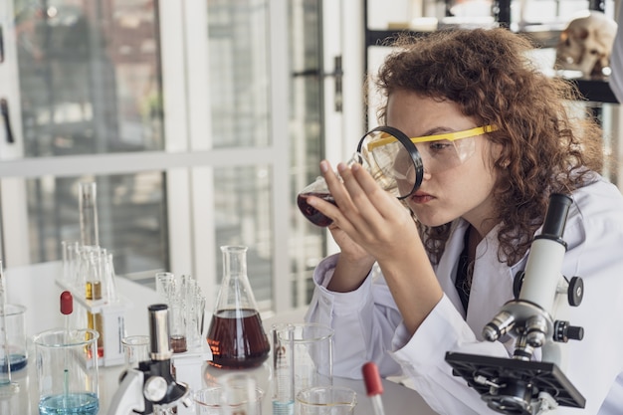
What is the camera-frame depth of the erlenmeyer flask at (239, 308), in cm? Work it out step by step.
Edge pixels: (221, 246), (245, 368)
Physical size parallel to the image plane ~ 21.4 cm
Apparent size = sqrt((245 - 221)**2 + (368 - 246)**2) = 124 px
Focal length ~ 840 px
Depth = focal length * physical size / apparent size = 840 * 21.4 / 124 = 145.0 cm
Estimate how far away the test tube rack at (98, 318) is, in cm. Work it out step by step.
Edge pixels: (60, 279), (110, 366)
Physical size parallel to the image plane ~ 17.8 cm
Apparent size = sqrt((110 - 60)**2 + (366 - 279)**2) = 100 px
Depth = focal length * physical size / apparent size = 840 * 17.8 / 100 = 149.5 cm
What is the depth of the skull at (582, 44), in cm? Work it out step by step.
Edge pixels: (602, 12), (585, 76)
Physical size parallel to the image plane ~ 20.0 cm
Apparent size = sqrt((602 - 585)**2 + (76 - 12)**2) = 66 px
Depth = focal length * physical size / apparent size = 840 * 20.0 / 66 = 254.5 cm
